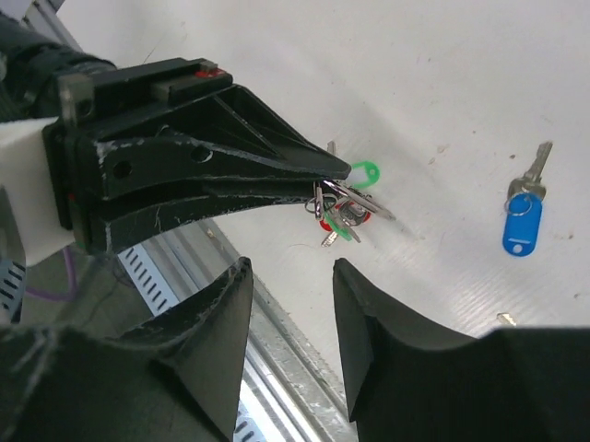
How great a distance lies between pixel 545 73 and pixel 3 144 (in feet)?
1.14

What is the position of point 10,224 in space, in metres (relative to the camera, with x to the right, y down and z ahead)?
(-0.107, 0.000, 0.133)

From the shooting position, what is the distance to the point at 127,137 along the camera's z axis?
0.14m

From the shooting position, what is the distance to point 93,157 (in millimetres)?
125

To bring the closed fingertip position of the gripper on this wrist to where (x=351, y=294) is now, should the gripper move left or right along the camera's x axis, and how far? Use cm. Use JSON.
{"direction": "right", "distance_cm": 1.7}

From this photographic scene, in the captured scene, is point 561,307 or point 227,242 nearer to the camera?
point 561,307

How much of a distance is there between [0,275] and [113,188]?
4.9 cm

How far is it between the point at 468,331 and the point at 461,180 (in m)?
0.12

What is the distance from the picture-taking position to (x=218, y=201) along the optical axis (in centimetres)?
17.4

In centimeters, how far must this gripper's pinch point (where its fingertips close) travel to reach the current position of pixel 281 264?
19.8

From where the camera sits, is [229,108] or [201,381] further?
[229,108]

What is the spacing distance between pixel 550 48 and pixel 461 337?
0.31 m

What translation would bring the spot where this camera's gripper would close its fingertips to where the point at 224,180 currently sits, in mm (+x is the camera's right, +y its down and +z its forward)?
(-33, -38, 23)

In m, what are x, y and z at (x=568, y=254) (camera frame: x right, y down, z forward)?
(0.200, 0.023, 0.261)

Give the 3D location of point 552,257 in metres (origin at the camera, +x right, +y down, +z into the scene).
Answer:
(0.191, 0.025, 0.265)

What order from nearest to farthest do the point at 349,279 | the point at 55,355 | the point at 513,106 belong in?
the point at 55,355 → the point at 349,279 → the point at 513,106

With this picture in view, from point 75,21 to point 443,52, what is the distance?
1.674 feet

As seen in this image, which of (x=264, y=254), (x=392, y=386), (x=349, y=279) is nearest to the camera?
(x=392, y=386)

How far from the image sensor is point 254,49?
0.39 m

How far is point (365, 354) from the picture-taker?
0.271ft

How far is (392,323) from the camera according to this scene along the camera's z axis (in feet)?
0.27

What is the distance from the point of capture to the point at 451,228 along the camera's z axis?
11.54 inches

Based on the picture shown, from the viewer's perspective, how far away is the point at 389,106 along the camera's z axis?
1.062 ft

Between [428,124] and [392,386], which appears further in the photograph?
[428,124]

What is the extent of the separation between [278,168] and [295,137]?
0.03 m

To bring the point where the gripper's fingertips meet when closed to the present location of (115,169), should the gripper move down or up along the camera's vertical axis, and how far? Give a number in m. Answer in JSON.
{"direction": "up", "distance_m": 0.037}

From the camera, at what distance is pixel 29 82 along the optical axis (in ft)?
0.53
